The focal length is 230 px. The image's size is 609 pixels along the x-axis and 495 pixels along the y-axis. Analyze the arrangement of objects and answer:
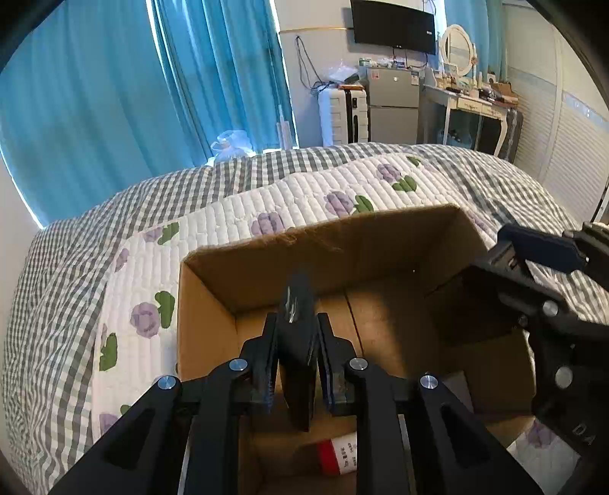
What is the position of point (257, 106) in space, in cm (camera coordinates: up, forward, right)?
(131.3, 166.8, -32.2)

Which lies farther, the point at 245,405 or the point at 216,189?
the point at 216,189

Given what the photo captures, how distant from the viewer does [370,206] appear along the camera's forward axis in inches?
12.02

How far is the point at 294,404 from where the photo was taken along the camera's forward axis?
0.312ft

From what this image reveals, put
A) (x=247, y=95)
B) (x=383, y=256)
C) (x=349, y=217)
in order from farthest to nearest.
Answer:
(x=247, y=95)
(x=383, y=256)
(x=349, y=217)

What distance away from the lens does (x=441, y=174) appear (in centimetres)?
33.0

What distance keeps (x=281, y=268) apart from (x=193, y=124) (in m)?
2.105

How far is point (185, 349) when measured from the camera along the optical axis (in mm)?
115

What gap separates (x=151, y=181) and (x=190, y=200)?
0.159 meters

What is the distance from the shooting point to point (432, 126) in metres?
1.556

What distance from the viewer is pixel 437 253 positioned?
20.0 cm

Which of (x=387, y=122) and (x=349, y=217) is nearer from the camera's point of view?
(x=349, y=217)

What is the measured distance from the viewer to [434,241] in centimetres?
19.2

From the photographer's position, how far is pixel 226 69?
138.9 cm

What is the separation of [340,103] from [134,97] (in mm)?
1343

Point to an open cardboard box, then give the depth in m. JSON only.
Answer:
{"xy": [267, 259], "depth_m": 0.165}

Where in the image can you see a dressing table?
[472, 103]

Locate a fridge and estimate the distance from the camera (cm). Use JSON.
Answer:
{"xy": [392, 103], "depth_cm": 128.3}

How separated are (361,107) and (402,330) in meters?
1.584

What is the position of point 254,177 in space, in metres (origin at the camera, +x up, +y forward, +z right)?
(0.139, 0.372, -0.069)
